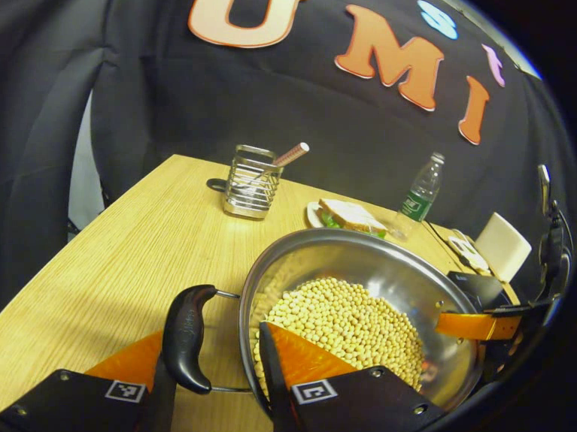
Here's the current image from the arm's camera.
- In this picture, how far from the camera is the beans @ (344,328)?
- ~22.1 cm
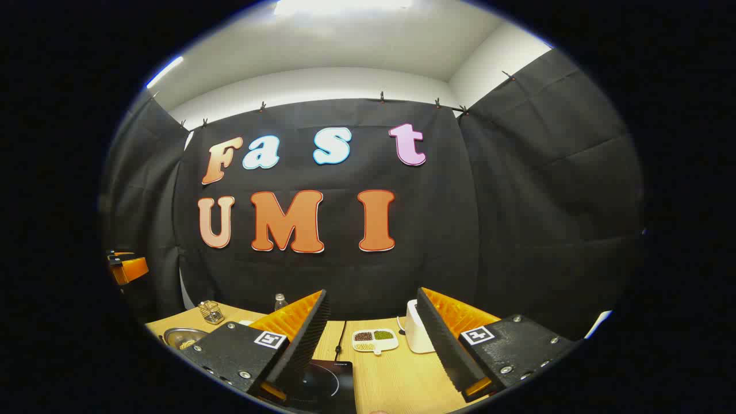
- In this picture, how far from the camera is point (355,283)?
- ~77.2 cm
